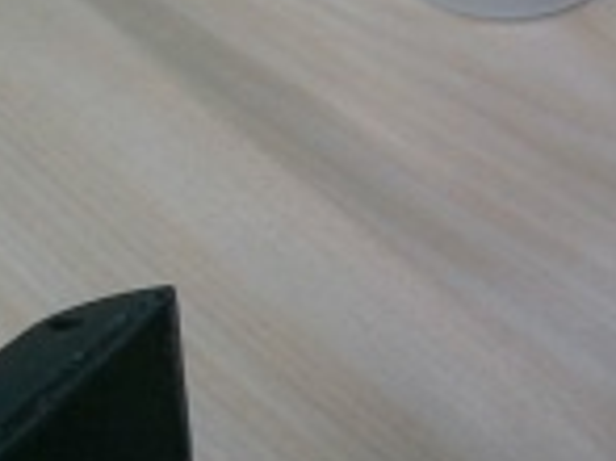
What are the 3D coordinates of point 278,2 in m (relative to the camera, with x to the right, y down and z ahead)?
(-0.005, -0.048, 0.201)

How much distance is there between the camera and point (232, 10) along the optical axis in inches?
7.97

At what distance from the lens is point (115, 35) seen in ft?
0.68

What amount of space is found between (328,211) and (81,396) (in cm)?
10.2

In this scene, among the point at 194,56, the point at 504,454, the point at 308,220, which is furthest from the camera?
the point at 194,56

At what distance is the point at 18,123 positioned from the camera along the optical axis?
20.0cm

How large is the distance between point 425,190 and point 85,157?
6.7 centimetres

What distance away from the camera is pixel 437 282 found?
16.1 cm

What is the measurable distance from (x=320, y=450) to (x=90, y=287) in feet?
0.18

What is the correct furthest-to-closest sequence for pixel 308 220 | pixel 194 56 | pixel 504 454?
1. pixel 194 56
2. pixel 308 220
3. pixel 504 454

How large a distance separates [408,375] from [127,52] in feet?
0.31

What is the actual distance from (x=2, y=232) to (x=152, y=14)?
55mm

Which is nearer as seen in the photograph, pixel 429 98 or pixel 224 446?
pixel 224 446

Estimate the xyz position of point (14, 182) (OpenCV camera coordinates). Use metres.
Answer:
(-0.054, -0.009, 0.193)

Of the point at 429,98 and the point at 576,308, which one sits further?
the point at 429,98

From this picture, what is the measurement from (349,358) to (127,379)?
8.2 centimetres

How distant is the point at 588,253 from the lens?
0.515 ft

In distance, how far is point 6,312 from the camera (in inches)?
7.06

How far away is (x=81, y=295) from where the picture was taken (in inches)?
6.98

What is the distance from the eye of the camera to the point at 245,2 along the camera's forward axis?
0.20 meters

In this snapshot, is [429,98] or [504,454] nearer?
[504,454]

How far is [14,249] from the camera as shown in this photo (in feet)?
0.61

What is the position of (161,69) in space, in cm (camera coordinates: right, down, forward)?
(-2.8, -3.3, 19.9)
